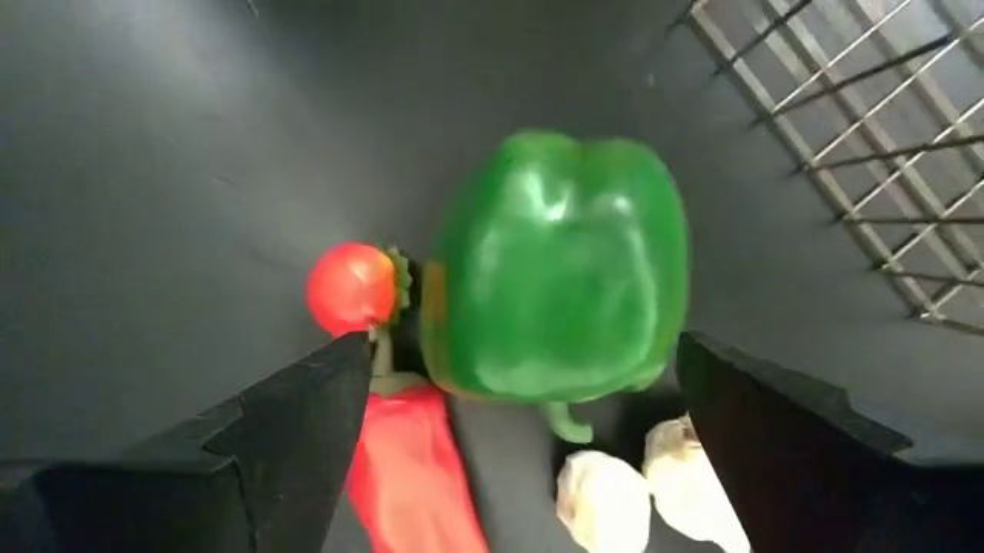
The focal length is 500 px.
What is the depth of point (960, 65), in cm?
19.9
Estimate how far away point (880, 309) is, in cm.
19.8
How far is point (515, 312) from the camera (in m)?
0.12
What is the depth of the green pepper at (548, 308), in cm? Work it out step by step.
Real span ≈ 7.3 cm
Edges: (511, 400), (617, 140)
Apparent span = √((617 − 511)² + (400 − 140)²) = 281 px
Depth = focal length × real span / apparent span = 500 × 7.3 / 281 = 13.0 cm
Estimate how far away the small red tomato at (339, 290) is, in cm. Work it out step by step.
Real span ≈ 2.9 cm
Edges: (308, 290), (395, 290)
Apparent span = 395 − 308 = 87 px
Depth = focal length × real span / apparent span = 500 × 2.9 / 87 = 16.7 cm
